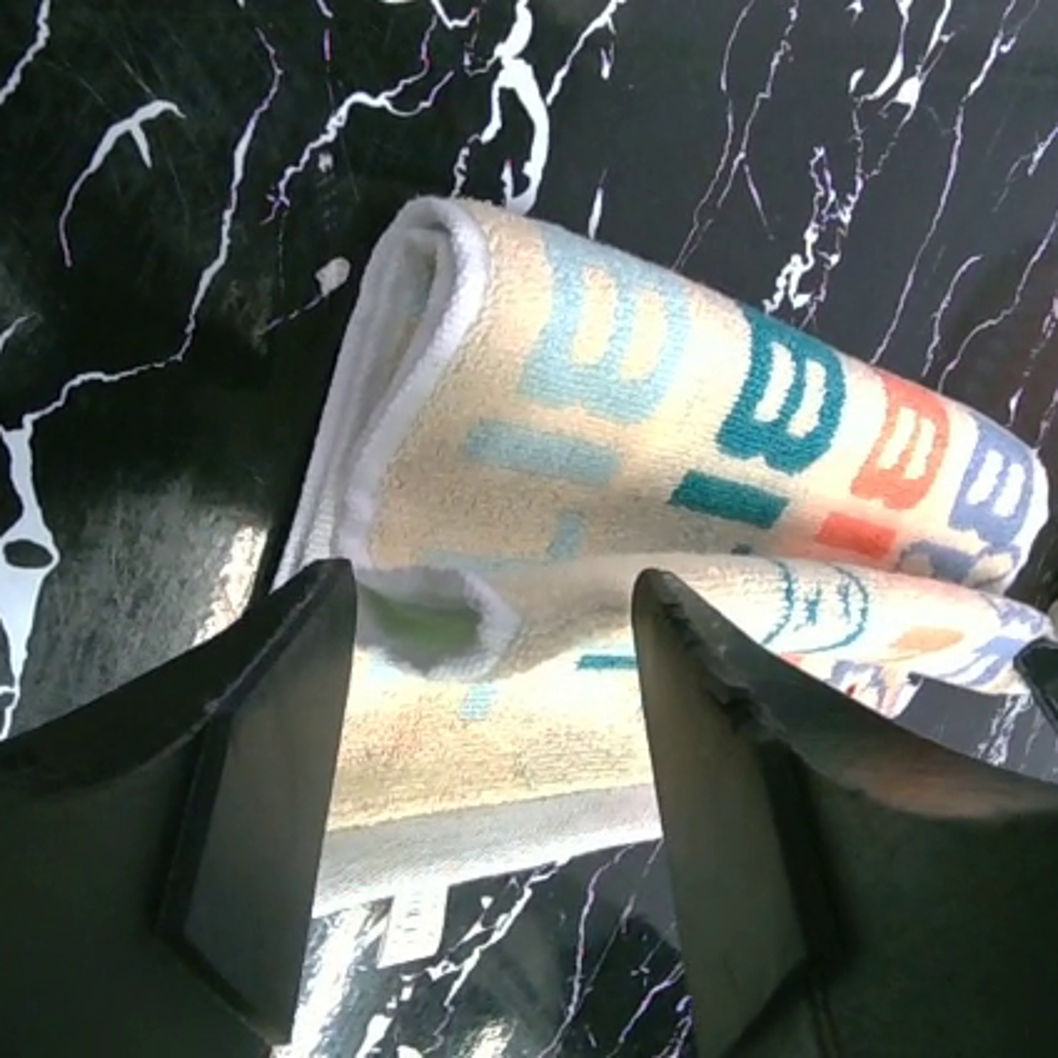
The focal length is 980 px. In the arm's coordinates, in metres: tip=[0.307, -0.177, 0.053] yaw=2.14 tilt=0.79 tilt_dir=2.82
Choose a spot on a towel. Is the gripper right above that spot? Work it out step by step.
Towel: pixel (560, 420)
Where the gripper would land: (492, 594)
Gap right in the picture ≈ 0.028 m
Gap up in the picture ≈ 0.018 m
Picture right, in the arm's axes = (cos(yaw), sin(yaw)) = (cos(2.14), sin(2.14)) = (-0.539, 0.842)
Picture up, in the arm's axes = (-sin(yaw), cos(yaw)) = (-0.842, -0.539)
Move = gap right · picture right + gap up · picture up = 0.028 · (-0.539, 0.842) + 0.018 · (-0.842, -0.539) = (-0.030, 0.014) m
Goal = tip + move = (0.307, -0.177) + (-0.030, 0.014) = (0.277, -0.163) m
Distance to move = √((-0.030)² + 0.014²) = 0.033 m
Lined up (within 0.02 m)? 0.033 ≥ 0.02, so no
